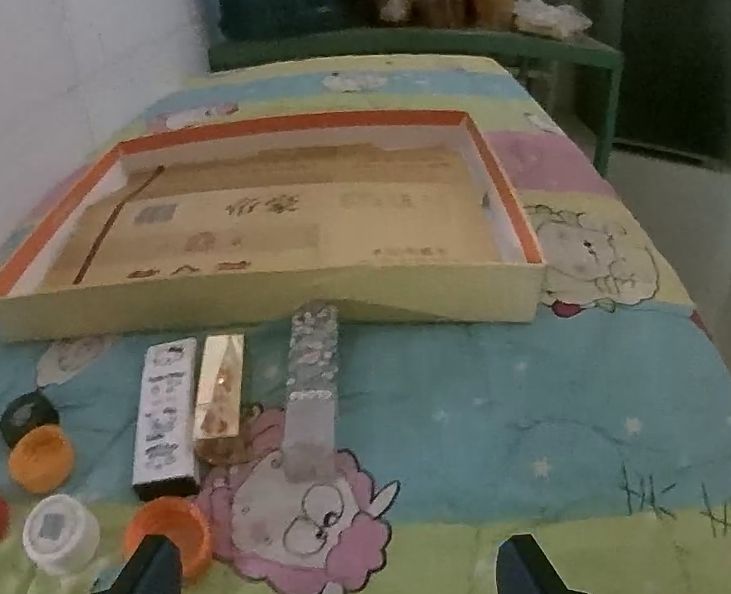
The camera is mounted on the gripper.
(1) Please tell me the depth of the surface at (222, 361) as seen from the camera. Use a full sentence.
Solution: The surface at (222, 361) lies at roughly 20.6 centimetres from the camera.
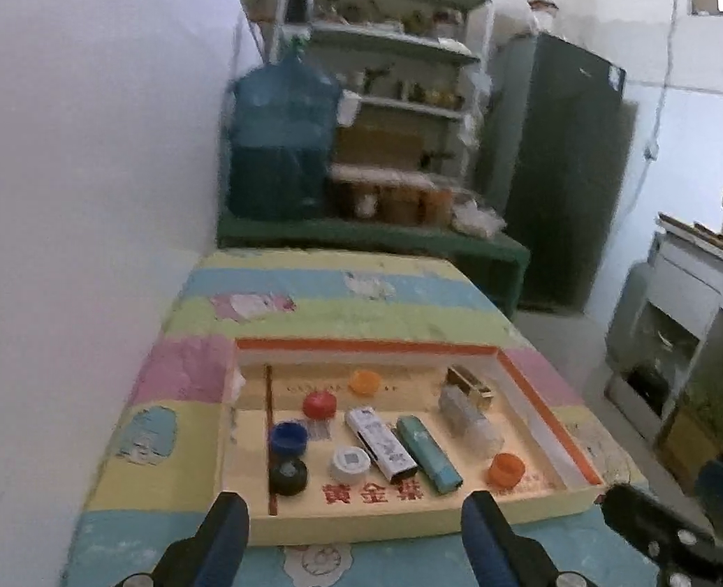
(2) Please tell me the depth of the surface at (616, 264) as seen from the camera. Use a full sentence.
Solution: The surface at (616, 264) lies at roughly 212.5 centimetres from the camera.
